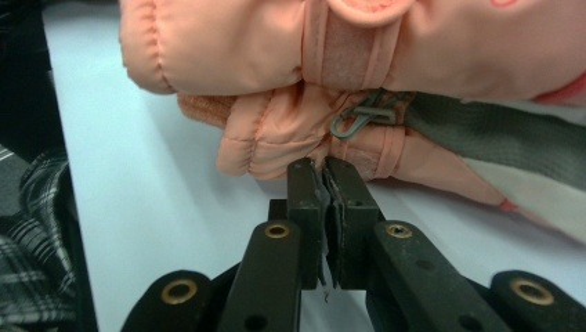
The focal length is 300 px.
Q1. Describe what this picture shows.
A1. A black two-fingered gripper reaches toward padded peach-pink fabric items with a clip and a grey strip, lying on a pale surface, with plaid cloth at the left edge.

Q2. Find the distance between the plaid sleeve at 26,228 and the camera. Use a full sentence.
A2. Measured from the camera, the plaid sleeve at 26,228 is 9 inches away.

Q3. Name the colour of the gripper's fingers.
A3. The gripper's fingers are black.

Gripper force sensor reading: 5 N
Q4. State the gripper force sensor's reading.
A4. 5 N

